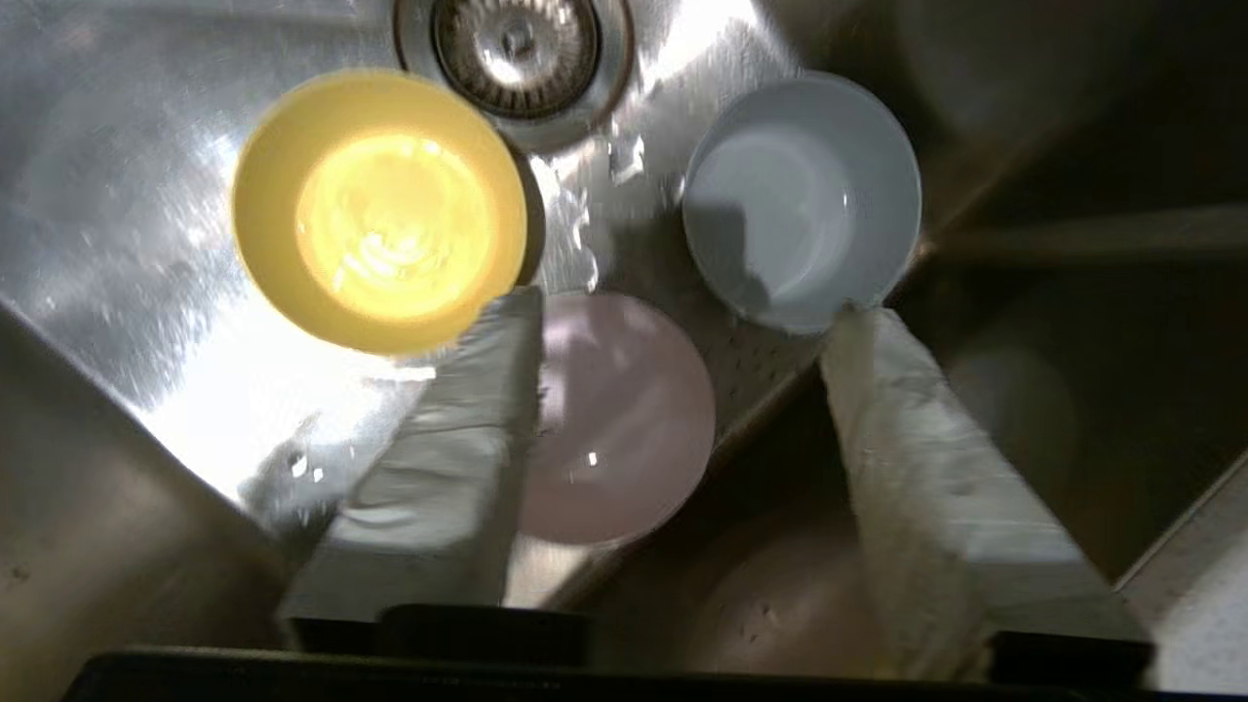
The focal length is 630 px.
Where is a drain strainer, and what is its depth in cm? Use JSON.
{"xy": [518, 45], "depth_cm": 30.4}
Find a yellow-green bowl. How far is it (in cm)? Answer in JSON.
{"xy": [378, 196], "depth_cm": 29.4}
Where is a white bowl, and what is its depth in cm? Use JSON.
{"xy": [803, 198], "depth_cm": 32.5}
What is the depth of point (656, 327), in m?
0.296
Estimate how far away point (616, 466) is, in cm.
32.3
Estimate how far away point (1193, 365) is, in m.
0.183
